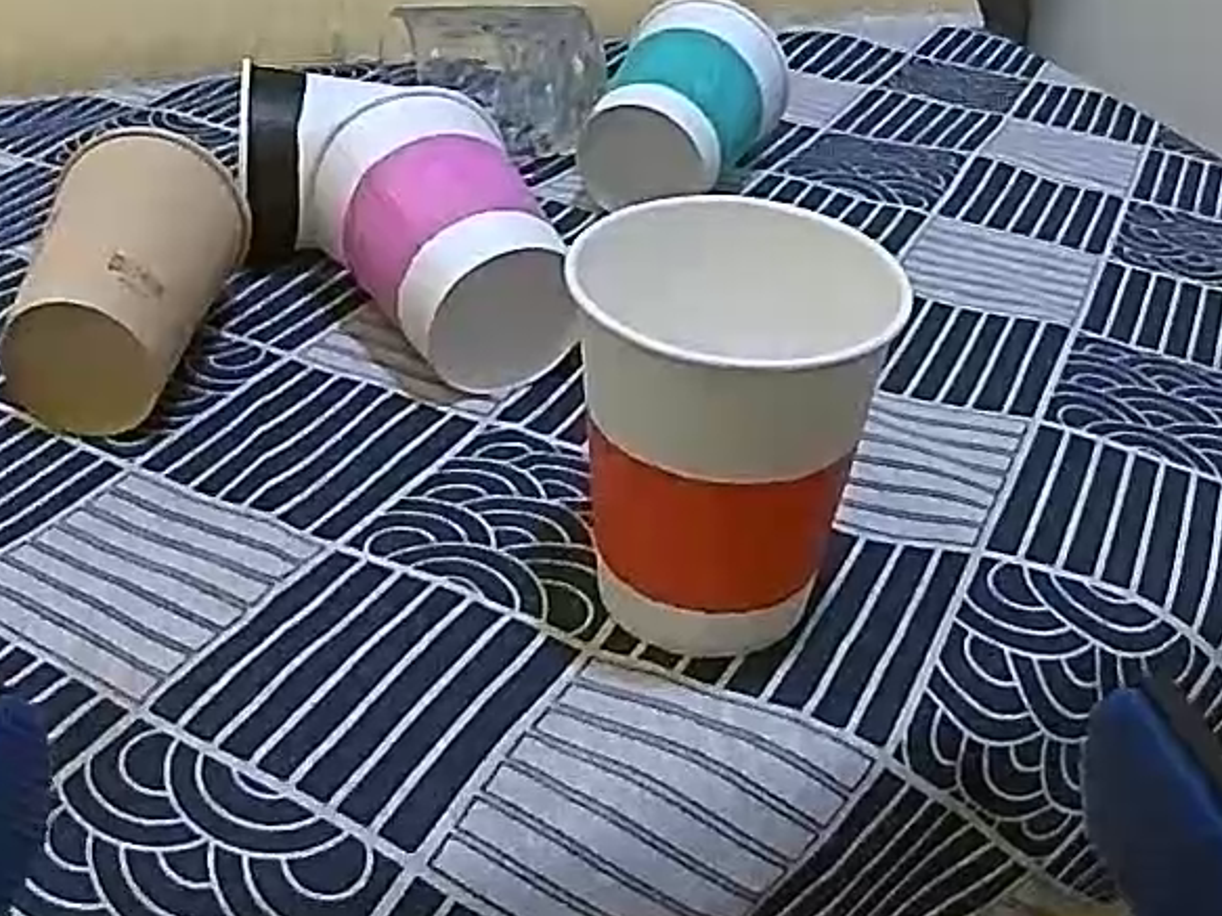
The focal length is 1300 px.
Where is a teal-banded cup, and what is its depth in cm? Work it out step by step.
Location: (701, 89)
Opposite edges: (615, 75), (756, 150)
Size in the image = √((756 - 615)² + (150 - 75)²) = 160 px
Real size ≈ 6.5 cm
Depth = focal length × real size / size in the image = 1300 × 6.5 / 160 = 52.8 cm
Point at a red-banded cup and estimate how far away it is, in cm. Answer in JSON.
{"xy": [736, 325], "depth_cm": 27.3}
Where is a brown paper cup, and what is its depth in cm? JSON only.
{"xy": [143, 231], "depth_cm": 37.5}
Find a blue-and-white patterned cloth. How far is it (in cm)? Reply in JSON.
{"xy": [399, 837], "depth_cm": 25.2}
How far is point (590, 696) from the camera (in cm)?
28.9
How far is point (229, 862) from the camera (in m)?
0.24
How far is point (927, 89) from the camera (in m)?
0.67
